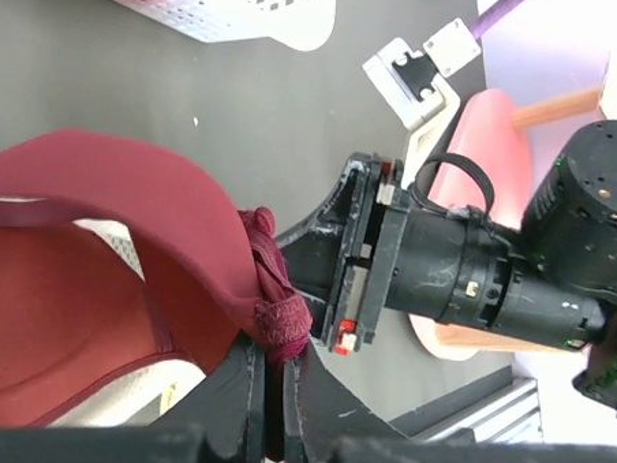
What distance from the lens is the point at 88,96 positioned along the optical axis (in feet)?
1.195

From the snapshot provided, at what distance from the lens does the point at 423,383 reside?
2.028 ft

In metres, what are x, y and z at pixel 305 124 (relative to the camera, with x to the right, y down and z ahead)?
(-0.004, -0.101, 0.518)

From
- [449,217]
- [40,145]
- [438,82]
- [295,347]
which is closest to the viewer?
[295,347]

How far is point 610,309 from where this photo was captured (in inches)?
10.32

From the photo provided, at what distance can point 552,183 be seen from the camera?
0.746 ft

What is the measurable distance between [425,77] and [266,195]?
0.237 meters

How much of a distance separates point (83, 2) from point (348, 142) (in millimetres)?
285

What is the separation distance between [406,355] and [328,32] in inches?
14.19

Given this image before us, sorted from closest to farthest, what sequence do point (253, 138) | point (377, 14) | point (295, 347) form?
1. point (295, 347)
2. point (253, 138)
3. point (377, 14)

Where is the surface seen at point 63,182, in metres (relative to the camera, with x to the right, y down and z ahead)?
(-0.067, -0.013, 0.142)

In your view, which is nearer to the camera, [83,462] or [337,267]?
[83,462]

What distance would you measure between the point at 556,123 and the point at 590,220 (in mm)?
643

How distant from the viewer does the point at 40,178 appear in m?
0.144

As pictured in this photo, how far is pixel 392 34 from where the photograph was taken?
64.1 centimetres

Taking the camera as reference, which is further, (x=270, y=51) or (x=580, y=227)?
(x=270, y=51)

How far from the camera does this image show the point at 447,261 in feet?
0.881

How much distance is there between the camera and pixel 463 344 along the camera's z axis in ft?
1.901

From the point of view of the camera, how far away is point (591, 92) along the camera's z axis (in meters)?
0.703

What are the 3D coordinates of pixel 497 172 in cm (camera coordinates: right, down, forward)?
(25.0, -7.7, 73.2)

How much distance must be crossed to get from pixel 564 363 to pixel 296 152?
1.832 feet

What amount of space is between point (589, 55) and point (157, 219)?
775mm

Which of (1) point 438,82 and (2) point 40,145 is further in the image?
(1) point 438,82
